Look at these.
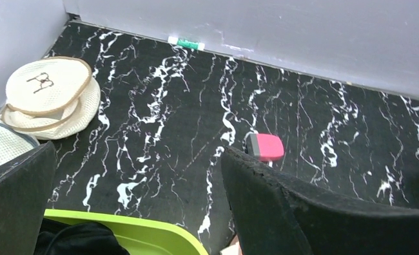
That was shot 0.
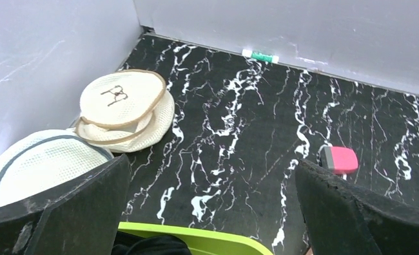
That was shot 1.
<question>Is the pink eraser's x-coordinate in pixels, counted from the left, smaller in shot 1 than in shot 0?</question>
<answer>No.</answer>
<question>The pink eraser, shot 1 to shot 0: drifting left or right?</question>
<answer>Left.</answer>
